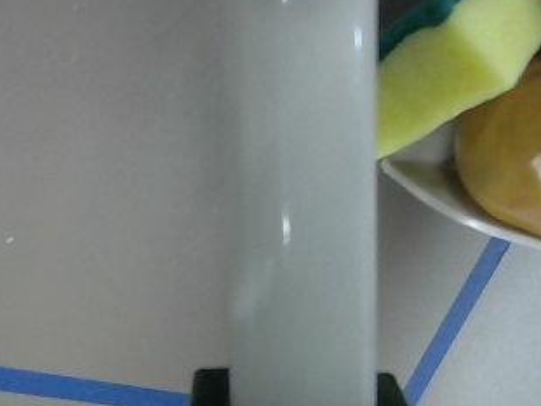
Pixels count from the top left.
- Is distance camera to the brush located at [301, 157] smaller than 0.09 m? True or false?
= False.
- In this picture, how far from the camera is point [334, 305]? [meters] A rough figure will do.
= 0.13
- Between point [334, 305] and the brush located at [301, 157], how far is it? [meters] A rough figure will do.
= 0.02
- Checking: how far is point [108, 262] from point [14, 82]? [meters] A rough figure will do.
= 0.07
